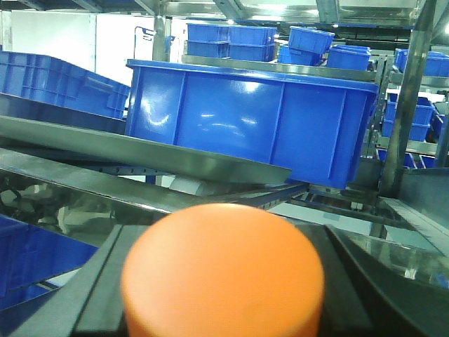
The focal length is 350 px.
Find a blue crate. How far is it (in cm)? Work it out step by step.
Pixel: (269, 112)
Opposite edges: (130, 107), (362, 136)
Apparent span = √((362 − 130)² + (136 − 107)²) = 234 px
True span ≈ 43.6 cm
Depth = focal length × true span ÷ apparent span = 350 × 43.6 ÷ 234 = 65.2 cm
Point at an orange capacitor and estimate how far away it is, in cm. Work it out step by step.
Pixel: (217, 269)
Opposite edges: (123, 270), (322, 270)
Apparent span = 322 − 123 = 199 px
True span ≈ 4.3 cm
Depth = focal length × true span ÷ apparent span = 350 × 4.3 ÷ 199 = 7.6 cm
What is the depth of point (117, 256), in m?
0.090
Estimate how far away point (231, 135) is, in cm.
62.7
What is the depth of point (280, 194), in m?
0.495
